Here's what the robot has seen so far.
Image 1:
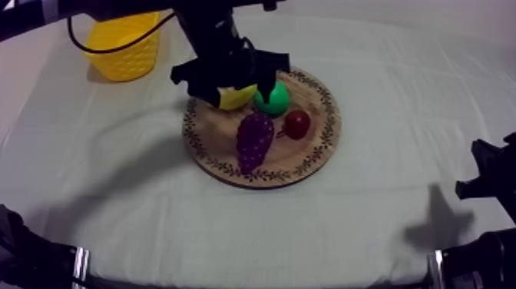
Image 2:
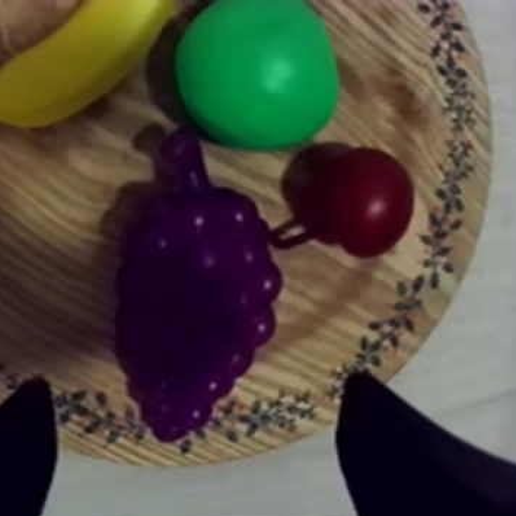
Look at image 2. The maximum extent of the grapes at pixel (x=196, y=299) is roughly 0.13 m.
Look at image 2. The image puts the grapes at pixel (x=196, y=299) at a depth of 0.22 m.
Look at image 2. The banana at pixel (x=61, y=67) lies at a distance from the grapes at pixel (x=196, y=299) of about 0.11 m.
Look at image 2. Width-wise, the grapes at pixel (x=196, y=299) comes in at 0.07 m.
